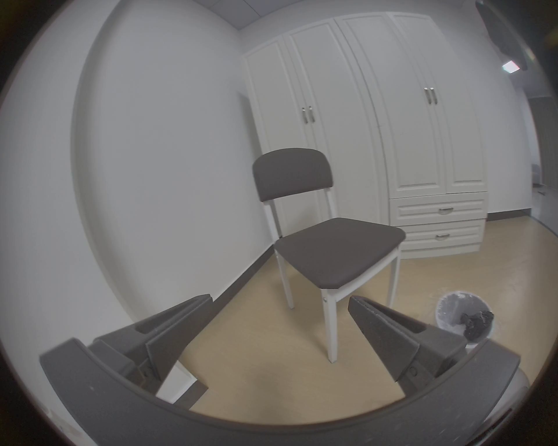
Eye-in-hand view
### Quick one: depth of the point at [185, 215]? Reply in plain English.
Looks like 73.5 cm.

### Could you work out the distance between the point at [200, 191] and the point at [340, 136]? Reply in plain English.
Roughly 90.7 cm in a straight line.

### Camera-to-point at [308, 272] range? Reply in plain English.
36.9 cm or so.

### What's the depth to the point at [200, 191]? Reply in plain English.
I'd say 82.3 cm.

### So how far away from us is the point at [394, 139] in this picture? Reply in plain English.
Approximately 66.2 cm.

